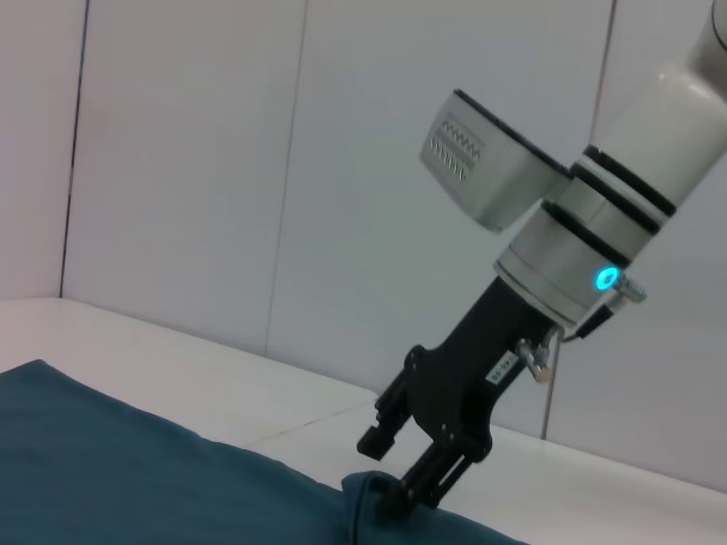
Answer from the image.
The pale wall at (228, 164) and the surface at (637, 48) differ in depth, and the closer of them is the surface at (637, 48).
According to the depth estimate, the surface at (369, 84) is 0.91 m from the camera.
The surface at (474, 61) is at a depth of 0.84 m.
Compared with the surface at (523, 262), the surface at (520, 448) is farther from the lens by 0.32 m.
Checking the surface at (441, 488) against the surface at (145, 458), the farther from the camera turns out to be the surface at (145, 458).
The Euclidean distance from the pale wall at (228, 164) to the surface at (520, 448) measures 0.54 m.
